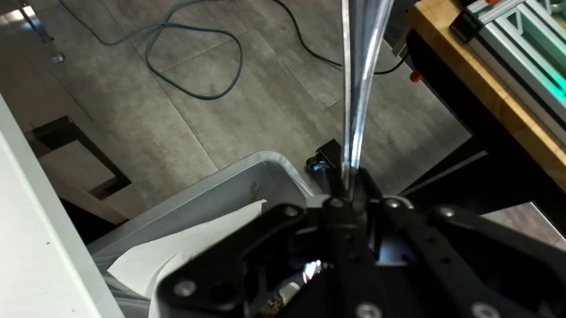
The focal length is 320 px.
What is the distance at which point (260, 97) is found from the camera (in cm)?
126.4

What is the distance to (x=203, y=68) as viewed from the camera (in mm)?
1269

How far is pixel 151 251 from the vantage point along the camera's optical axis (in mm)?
565

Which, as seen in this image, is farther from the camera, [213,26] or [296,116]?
[213,26]

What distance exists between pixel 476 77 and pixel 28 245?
0.562 meters

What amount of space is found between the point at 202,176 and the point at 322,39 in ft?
2.608

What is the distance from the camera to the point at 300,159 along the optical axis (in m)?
1.195

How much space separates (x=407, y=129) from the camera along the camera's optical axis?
1.345 meters

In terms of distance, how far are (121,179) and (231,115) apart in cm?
75.1

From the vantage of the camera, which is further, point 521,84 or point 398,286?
point 521,84

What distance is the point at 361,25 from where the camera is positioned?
0.427 ft

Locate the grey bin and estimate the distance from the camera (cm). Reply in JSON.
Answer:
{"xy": [264, 157], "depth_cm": 58.1}

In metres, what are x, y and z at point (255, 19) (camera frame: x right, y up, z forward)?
(-0.130, 0.607, 1.400)

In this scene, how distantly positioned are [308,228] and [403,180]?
4.006 ft

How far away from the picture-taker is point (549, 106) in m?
0.451

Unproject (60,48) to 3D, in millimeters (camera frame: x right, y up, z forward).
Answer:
(-825, 409, 1191)

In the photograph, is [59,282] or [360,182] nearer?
[360,182]

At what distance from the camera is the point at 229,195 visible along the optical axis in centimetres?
59.9

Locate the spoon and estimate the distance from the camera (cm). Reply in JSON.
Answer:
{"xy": [353, 145], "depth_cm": 15.8}
